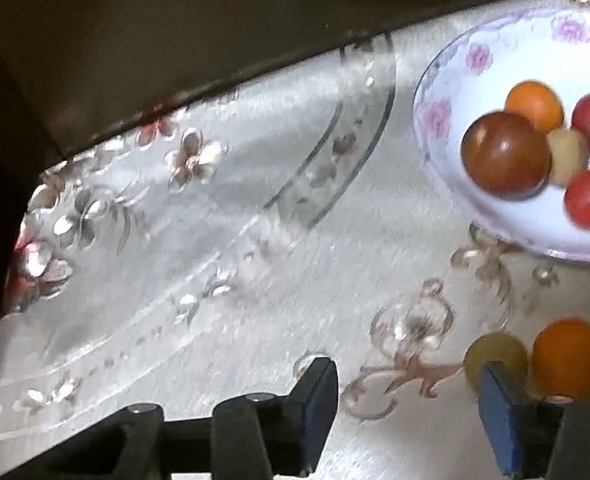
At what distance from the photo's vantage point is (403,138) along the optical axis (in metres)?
0.29

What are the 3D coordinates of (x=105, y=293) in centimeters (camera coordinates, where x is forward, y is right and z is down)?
(28.8, -10.7, 2.9)

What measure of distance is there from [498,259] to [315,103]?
151 millimetres

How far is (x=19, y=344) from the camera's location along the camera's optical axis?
277mm

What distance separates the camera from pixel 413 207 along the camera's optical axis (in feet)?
0.87

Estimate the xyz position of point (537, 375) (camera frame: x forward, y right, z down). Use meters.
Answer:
(0.184, 0.090, 0.052)

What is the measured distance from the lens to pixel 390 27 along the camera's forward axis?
0.33m

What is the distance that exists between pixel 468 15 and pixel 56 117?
284 mm

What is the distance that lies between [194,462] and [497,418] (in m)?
0.07

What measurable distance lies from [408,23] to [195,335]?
0.23 metres

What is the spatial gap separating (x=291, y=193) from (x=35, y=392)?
0.583ft

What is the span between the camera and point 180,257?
28.9cm

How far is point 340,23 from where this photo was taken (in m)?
0.32

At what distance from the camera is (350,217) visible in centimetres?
27.4

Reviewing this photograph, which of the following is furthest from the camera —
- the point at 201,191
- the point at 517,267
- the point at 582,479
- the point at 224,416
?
the point at 201,191

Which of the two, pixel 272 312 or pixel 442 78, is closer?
pixel 272 312

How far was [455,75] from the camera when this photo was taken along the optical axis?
0.28 metres

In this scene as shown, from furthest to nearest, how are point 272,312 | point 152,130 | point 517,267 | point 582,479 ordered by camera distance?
point 152,130 → point 272,312 → point 517,267 → point 582,479

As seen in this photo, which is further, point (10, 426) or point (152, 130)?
point (152, 130)

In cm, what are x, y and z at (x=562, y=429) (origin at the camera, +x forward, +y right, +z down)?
(8.3, 4.6, 3.4)

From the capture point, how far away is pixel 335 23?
32.3cm

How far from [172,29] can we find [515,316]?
25.3 centimetres

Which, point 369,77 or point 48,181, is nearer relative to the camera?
point 369,77
